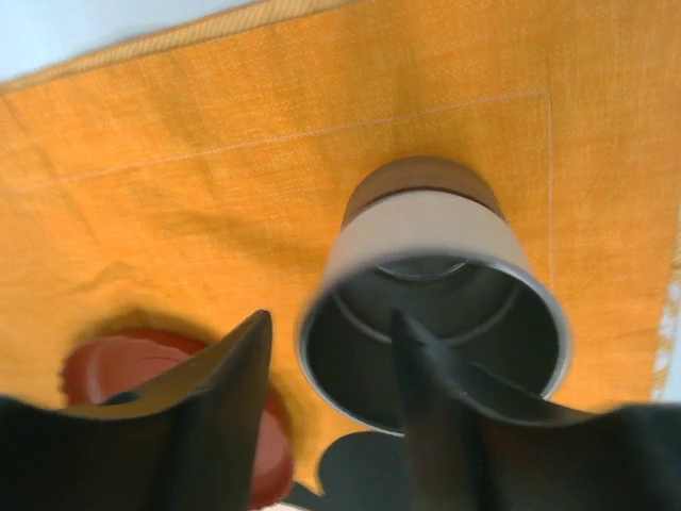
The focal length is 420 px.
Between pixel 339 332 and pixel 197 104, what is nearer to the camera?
pixel 339 332

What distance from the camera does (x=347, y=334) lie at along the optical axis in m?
0.16

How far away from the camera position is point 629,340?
0.19 metres

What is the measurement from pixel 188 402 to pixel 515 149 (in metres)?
0.15

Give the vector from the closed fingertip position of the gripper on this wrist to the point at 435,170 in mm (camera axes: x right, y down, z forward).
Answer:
(40, -54, 10)

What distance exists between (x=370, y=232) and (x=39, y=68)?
185 millimetres

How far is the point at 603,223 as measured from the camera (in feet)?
0.56

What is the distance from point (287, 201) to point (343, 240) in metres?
0.07

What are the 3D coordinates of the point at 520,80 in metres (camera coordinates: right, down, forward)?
(0.067, -0.066, 0.153)

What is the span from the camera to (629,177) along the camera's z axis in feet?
0.53

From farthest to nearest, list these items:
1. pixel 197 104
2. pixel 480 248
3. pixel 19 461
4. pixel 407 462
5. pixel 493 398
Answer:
pixel 407 462, pixel 197 104, pixel 480 248, pixel 493 398, pixel 19 461

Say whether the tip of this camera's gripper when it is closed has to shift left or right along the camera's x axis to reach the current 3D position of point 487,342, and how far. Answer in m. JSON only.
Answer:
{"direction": "right", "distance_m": 0.056}

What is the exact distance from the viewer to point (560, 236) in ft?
0.58

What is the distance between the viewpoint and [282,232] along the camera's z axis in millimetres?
207

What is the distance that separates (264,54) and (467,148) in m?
0.09

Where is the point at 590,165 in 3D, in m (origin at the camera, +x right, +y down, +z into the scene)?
(0.098, -0.037, 0.162)

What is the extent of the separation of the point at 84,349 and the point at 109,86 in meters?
0.17

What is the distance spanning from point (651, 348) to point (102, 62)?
28.6cm

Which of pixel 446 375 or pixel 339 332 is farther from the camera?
pixel 339 332

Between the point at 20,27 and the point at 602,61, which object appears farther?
the point at 20,27

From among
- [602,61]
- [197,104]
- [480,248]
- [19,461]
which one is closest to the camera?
[19,461]

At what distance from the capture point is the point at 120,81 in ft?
0.61

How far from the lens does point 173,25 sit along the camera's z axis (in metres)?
0.17

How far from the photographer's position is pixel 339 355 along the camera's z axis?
0.502 feet

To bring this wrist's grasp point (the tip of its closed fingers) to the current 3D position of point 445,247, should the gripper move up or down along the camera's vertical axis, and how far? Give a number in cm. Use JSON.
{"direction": "up", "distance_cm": 2.3}

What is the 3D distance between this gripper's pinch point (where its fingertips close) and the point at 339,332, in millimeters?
13

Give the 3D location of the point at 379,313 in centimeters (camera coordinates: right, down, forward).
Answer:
(1.7, 2.3, 17.9)
